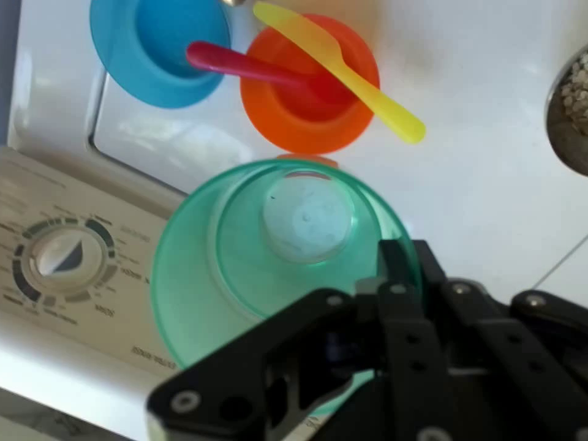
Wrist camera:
Am I right that the spot at pixel <394, 334> is closer to the camera than the spot at pixel <243, 133>, or not? (Y/N) -> Y
Distance of the spot at pixel <73, 64> relative to the spot at pixel <92, 168>? -> 0.113 meters
From the camera, how far is the spot at pixel <492, 28>? -> 0.370 meters
Estimate how far from the lens the spot at pixel <141, 222> is. -> 0.490 meters
Quick sanity check: the spot at pixel <92, 168> more than 0.25 meters out from the camera? (Y/N) -> Y
Compute the depth of the spot at pixel <73, 64> in camera coordinates. -> 0.461 meters
